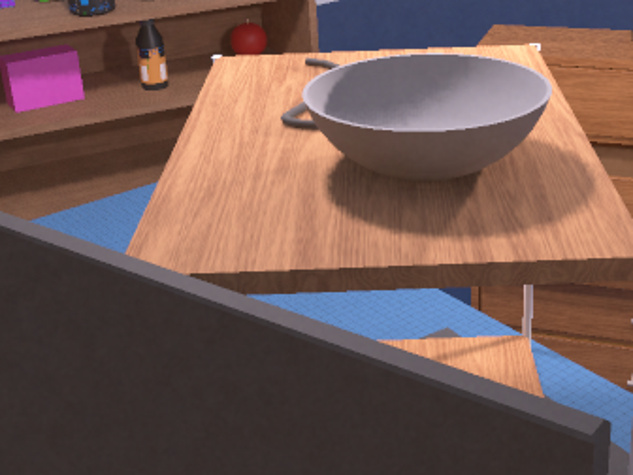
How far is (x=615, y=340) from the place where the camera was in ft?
7.374

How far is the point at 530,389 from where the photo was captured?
3.070 ft

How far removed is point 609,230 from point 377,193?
141 mm

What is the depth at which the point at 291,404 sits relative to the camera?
9.55 inches

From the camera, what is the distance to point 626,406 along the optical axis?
0.929 metres

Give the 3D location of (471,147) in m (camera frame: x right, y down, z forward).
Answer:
(0.089, -0.051, 0.582)

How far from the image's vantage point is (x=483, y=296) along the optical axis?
230.8cm

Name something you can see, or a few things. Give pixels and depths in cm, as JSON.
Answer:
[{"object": "bowl", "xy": [426, 104], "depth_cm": 70.3}]

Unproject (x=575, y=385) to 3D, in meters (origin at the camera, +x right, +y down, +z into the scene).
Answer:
(0.245, 0.140, 0.964)

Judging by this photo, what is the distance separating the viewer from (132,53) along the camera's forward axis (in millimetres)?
2286

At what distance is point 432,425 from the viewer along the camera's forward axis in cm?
21.6

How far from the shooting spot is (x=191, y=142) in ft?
2.347
